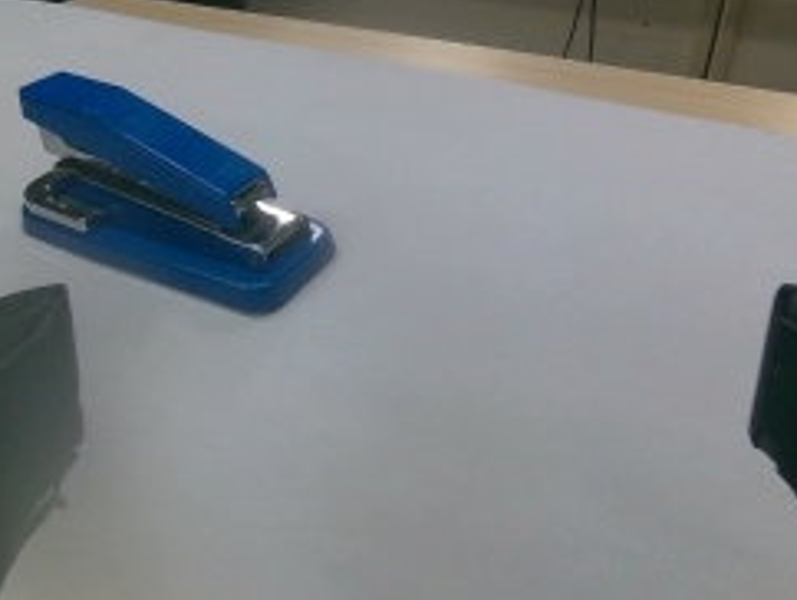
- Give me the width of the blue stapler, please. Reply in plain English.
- Maybe 56 mm.
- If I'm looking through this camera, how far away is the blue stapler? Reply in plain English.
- About 269 mm from the camera.
